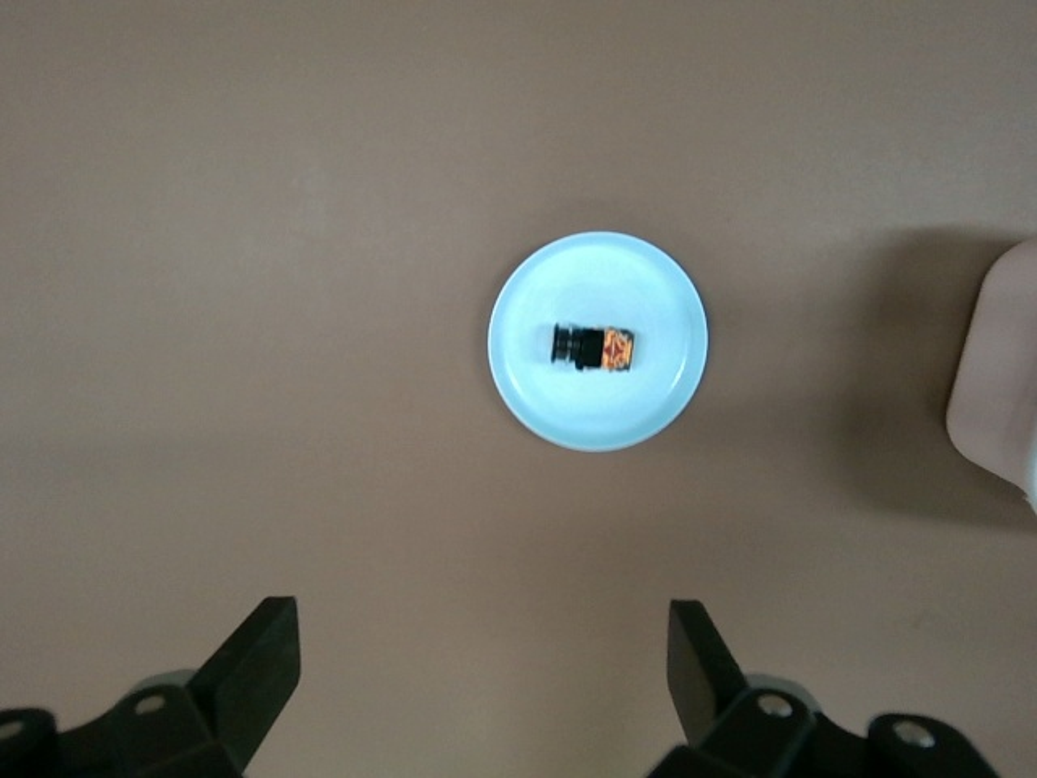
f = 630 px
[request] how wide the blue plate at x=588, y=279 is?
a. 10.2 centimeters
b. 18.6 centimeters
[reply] b. 18.6 centimeters
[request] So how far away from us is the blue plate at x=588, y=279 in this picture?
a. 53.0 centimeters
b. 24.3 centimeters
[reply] a. 53.0 centimeters
